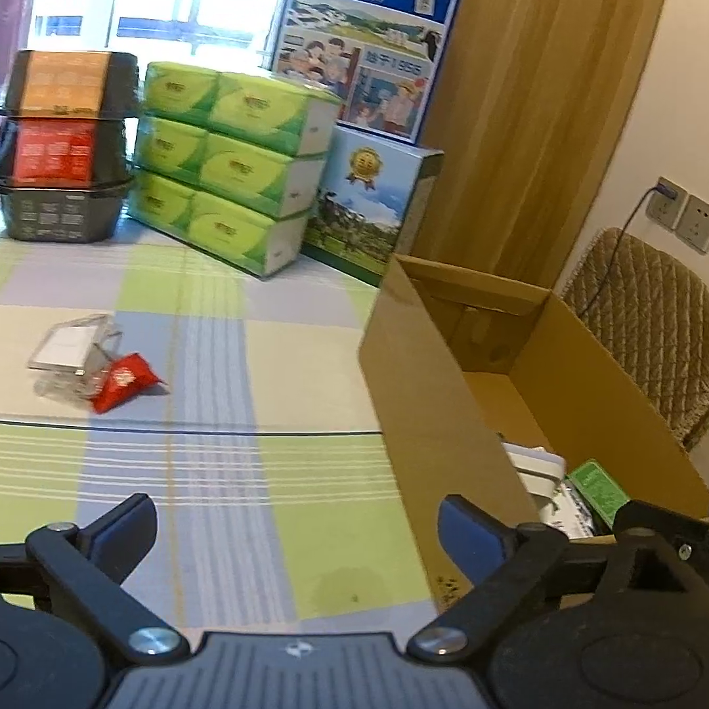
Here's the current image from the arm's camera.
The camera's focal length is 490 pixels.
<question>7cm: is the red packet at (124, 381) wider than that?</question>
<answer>No</answer>
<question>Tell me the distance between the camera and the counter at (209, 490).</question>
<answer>36.3cm</answer>
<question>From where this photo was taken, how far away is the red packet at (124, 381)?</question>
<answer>40.0cm</answer>
